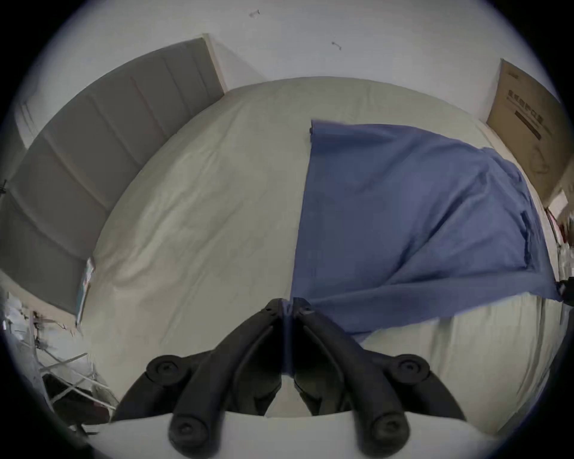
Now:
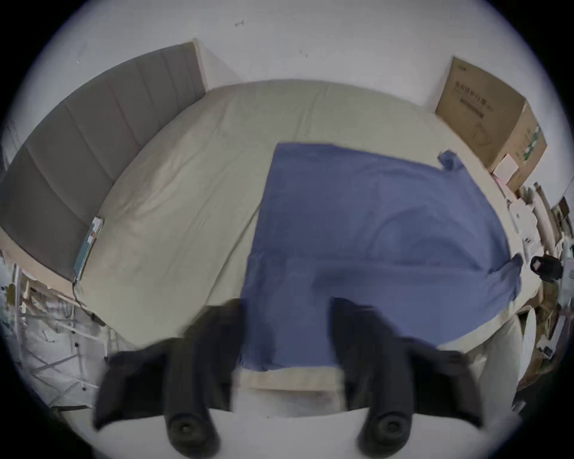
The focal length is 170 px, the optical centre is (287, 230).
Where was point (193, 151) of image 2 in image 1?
[185, 183]
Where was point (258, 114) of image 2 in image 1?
[277, 121]
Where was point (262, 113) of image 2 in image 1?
[283, 120]
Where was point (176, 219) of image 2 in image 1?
[154, 302]
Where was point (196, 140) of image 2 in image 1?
[192, 165]
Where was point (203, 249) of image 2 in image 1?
hidden
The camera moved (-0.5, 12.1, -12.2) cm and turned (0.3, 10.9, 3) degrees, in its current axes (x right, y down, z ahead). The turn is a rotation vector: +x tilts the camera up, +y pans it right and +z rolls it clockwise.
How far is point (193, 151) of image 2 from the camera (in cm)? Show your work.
Same point in image 1: (185, 183)
Lens distortion: too large to triangulate
Depth by eye ≈ 34.5 cm
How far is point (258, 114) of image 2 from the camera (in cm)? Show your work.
Same point in image 1: (277, 121)
Lens distortion: too large to triangulate
Depth by eye ≈ 43.0 cm
